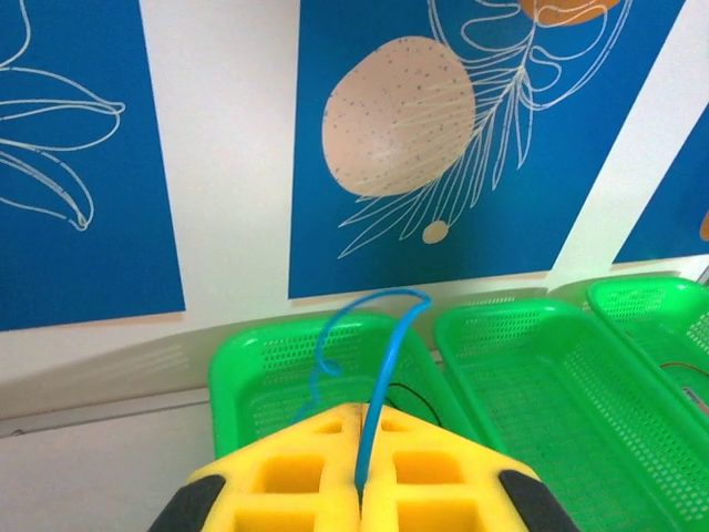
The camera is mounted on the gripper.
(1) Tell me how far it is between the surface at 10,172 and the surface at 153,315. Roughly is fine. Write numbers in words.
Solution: Twenty-one centimetres
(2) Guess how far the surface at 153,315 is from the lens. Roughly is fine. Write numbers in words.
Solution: Fifty-one centimetres
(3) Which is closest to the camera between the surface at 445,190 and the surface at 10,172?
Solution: The surface at 10,172
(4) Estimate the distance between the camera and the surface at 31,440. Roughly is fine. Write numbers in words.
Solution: Fifty centimetres
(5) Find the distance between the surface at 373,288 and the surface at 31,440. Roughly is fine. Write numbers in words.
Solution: Forty-five centimetres
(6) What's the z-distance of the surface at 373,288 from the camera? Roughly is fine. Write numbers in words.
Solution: Fifty-nine centimetres
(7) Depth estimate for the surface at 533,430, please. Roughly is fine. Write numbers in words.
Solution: Fifty-nine centimetres
